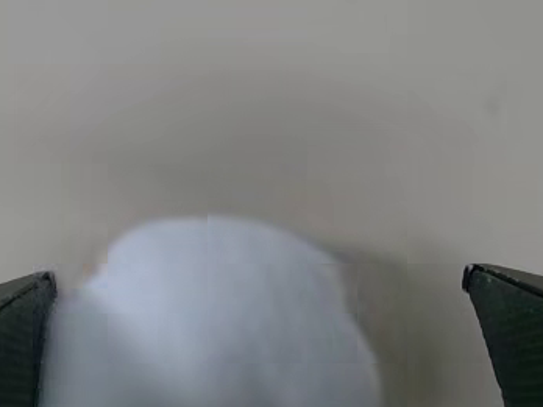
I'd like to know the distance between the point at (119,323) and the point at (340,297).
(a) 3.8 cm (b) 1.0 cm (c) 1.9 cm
a
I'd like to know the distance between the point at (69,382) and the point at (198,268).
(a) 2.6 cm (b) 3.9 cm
a
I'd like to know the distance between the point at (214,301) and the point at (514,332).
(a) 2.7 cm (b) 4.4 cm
b
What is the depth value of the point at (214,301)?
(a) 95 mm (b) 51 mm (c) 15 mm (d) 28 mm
a
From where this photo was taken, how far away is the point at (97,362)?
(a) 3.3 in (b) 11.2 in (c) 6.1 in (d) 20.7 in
a
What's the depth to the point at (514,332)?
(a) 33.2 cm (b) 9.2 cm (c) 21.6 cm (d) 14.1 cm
b
